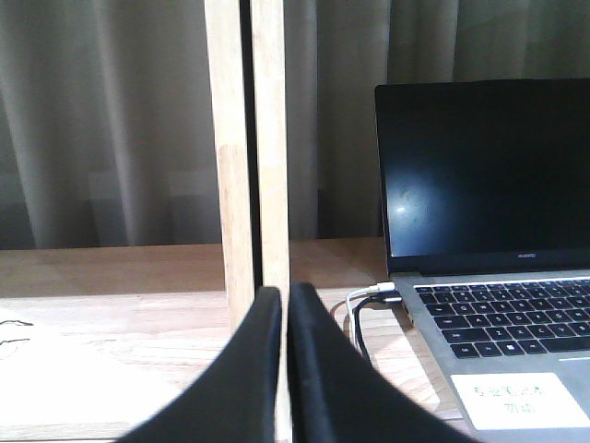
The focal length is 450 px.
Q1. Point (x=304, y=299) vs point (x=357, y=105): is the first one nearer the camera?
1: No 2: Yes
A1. 2

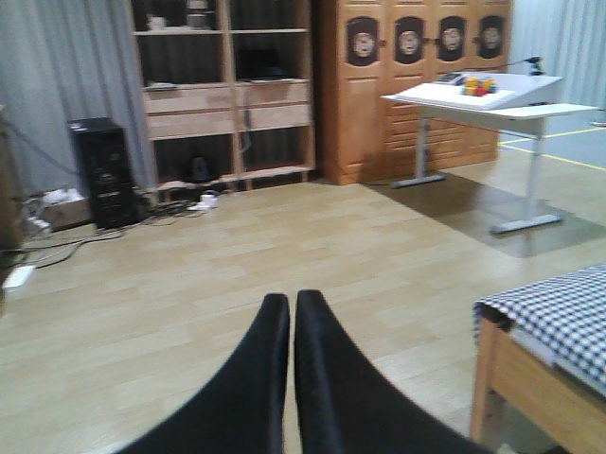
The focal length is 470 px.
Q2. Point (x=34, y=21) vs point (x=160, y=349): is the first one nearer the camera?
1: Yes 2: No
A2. 2

